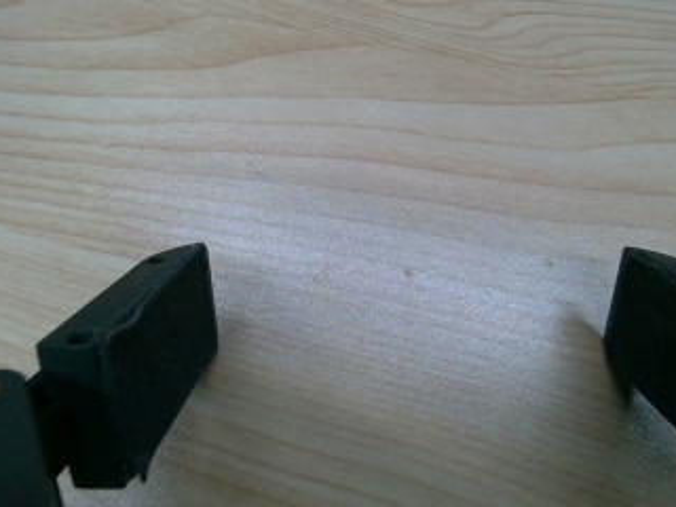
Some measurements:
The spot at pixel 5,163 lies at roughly 12.7 cm from the camera.
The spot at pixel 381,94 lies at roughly 13.1 cm from the camera.
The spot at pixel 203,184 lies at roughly 12.0 cm from the camera.
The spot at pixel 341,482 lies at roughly 8.8 cm from the camera.
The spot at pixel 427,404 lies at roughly 9.3 cm from the camera.
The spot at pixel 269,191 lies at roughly 11.8 cm from the camera.
